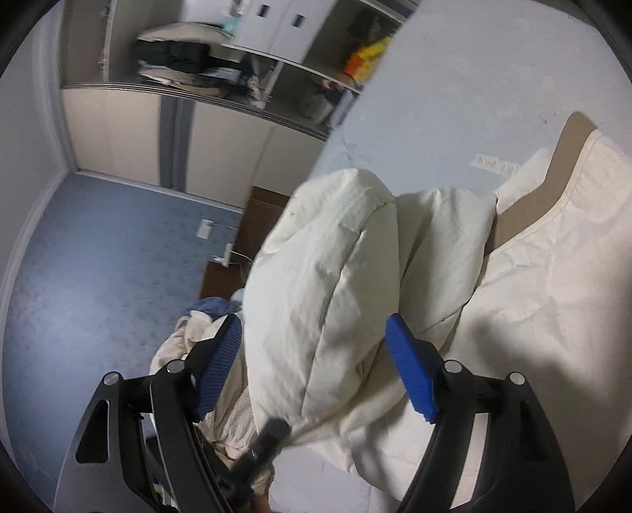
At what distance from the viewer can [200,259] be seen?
166.7 centimetres

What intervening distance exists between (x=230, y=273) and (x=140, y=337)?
0.804 metres

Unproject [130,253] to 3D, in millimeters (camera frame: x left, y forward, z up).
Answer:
(1356, 1404, 18)

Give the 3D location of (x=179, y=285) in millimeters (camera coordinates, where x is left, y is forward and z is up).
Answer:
(951, 1507, -207)

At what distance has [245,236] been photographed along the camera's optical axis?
1395mm

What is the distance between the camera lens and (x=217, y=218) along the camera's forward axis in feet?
6.163

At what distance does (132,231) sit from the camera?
4.815 feet

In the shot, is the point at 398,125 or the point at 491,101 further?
the point at 398,125

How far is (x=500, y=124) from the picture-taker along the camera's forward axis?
199 mm

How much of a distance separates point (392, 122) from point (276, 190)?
53.94 inches

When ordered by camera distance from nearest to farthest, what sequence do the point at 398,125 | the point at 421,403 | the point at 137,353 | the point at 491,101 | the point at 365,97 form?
the point at 421,403 → the point at 491,101 → the point at 398,125 → the point at 365,97 → the point at 137,353

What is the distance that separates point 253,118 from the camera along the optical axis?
4.003ft

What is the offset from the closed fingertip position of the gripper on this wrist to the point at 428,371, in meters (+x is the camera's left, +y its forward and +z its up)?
(-0.041, -0.055, -0.006)

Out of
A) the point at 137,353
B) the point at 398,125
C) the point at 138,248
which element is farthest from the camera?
the point at 138,248

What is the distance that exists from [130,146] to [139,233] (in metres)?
0.685

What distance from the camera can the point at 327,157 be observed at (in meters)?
0.780

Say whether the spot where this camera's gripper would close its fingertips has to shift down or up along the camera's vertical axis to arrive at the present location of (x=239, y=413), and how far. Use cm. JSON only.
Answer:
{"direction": "down", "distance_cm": 43.1}

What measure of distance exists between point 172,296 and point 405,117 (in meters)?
1.666

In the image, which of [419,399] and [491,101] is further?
[491,101]

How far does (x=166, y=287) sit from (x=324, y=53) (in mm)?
1915

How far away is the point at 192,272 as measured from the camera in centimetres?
159.7

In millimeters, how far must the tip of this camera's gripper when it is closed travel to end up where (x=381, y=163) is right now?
427

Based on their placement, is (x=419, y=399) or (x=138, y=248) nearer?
(x=419, y=399)

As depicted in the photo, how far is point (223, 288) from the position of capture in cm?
155.0

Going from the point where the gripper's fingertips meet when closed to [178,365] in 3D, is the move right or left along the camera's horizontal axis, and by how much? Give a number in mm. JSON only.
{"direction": "left", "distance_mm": 52}

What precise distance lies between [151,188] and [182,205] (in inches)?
13.61

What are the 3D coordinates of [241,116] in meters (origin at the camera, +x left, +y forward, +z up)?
(0.428, 1.198, 0.823)
